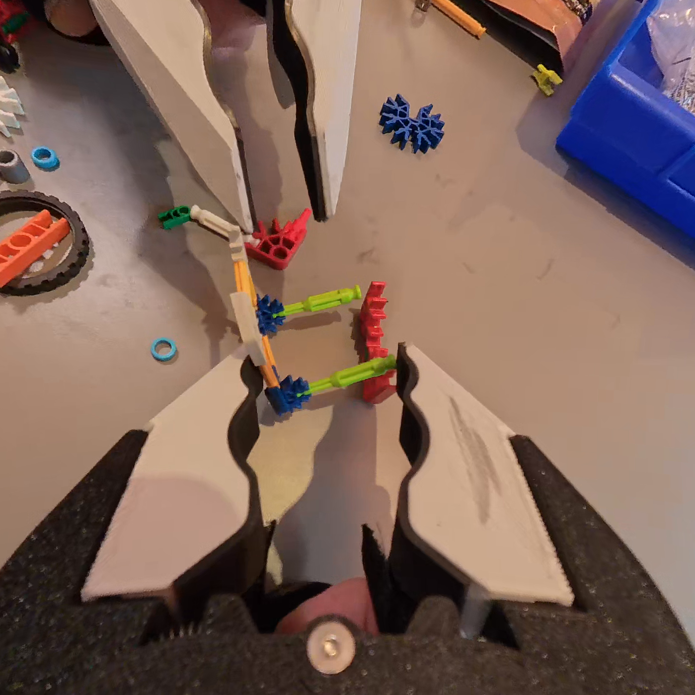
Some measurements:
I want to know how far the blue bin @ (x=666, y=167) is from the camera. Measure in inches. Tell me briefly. Approximately 9 inches.
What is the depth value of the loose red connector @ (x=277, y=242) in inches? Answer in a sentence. That's 8 inches.
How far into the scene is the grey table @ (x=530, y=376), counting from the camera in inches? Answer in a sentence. The grey table @ (x=530, y=376) sits about 8 inches away.
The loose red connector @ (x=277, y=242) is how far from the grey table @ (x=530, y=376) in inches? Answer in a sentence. It comes to 5 inches.
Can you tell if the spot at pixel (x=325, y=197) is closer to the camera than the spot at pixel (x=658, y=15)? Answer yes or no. yes
